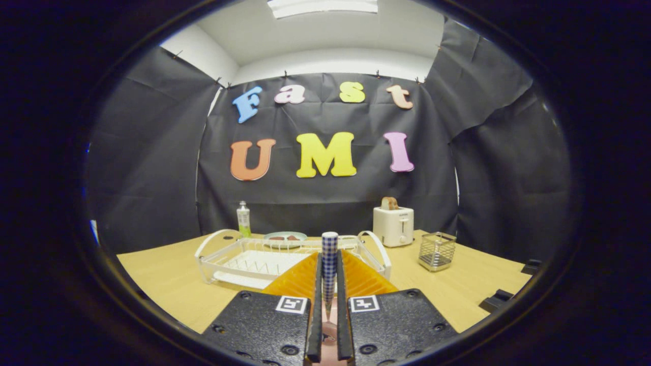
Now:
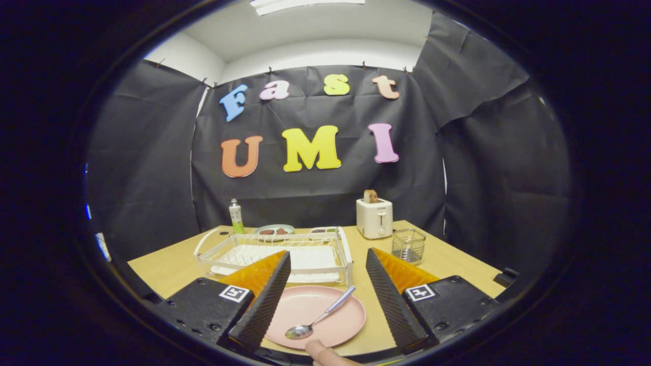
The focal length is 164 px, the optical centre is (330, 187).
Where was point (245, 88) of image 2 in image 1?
[260, 90]
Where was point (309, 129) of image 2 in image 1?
[324, 135]
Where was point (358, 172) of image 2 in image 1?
[373, 180]
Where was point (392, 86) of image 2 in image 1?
[406, 96]
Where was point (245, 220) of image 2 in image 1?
[252, 226]
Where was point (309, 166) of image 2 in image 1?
[323, 173]
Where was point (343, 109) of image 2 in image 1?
[358, 117]
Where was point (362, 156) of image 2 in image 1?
[377, 164]
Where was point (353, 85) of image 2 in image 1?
[368, 94]
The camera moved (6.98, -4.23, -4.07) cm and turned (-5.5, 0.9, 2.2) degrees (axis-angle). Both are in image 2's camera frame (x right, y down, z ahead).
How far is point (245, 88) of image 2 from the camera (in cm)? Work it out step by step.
Match in image 1: (260, 90)
Lens distortion: too large to triangulate
Estimated depth ~ 93.5 cm
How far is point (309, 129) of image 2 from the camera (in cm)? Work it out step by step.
Match in image 1: (324, 135)
Lens distortion: too large to triangulate
Estimated depth ~ 97.9 cm
